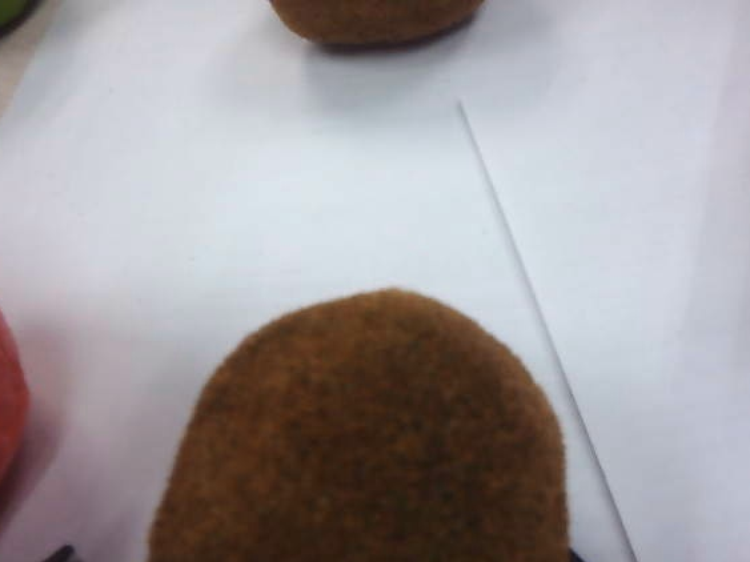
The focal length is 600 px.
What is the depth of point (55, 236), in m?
0.17
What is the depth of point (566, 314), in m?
0.13
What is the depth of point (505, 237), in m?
0.14
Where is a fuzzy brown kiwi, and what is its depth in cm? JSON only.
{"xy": [365, 480], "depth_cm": 7.2}
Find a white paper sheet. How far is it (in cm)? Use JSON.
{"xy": [271, 199], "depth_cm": 16.5}
